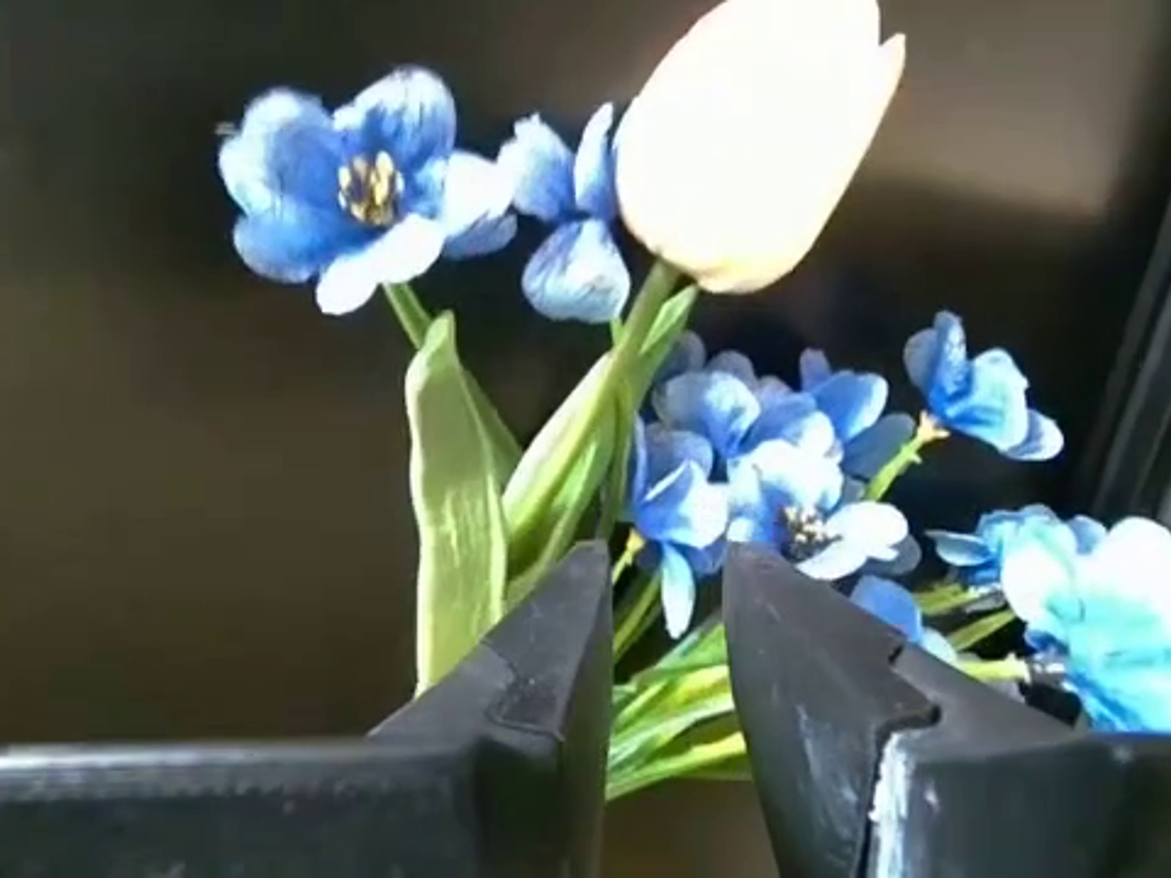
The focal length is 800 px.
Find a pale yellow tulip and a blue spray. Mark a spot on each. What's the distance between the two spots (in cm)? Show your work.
Pale yellow tulip: at (755, 135), depth: about 12.1 cm
Blue spray: at (794, 476), depth: about 13.9 cm
Gap across the image: about 5.4 cm
Depth gap = 13.9 - 12.1 = 1.8 cm
Straight-line distance = sqrt(gap across the image^2 + depth gap^2) = sqrt(5.4^2 + 1.8^2) = 5.7 cm
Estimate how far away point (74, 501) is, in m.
0.140
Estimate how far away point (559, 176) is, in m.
0.126
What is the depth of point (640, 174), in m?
0.123
